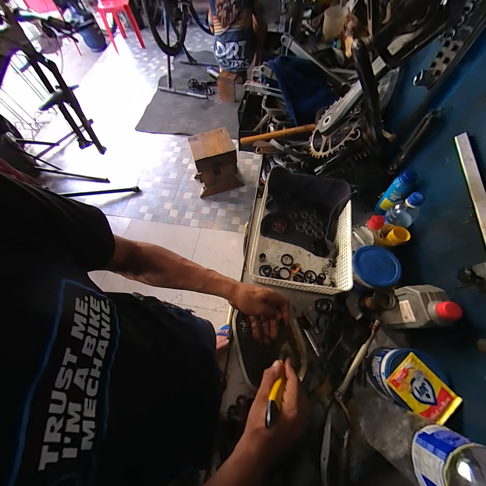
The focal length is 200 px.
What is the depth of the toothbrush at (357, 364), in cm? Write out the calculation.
Edge pixels: (379, 320), (337, 399)
Real span parallel to the image plane ≈ 20.3 cm
Span in the image = sqrt((379 - 337)^2 + (399 - 320)^2) = 89 px
Distance from the camera = focal length * real span / span in the image = 200 * 20.3 / 89 = 45.6 cm
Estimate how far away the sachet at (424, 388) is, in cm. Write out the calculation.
Edge pixels: (397, 366), (450, 417)
Real span parallel to the image plane ≈ 13.5 cm
Span in the image = sqrt((450 - 397)^2 + (417 - 366)^2) = 74 px
Distance from the camera = focal length * real span / span in the image = 200 * 13.5 / 74 = 36.5 cm
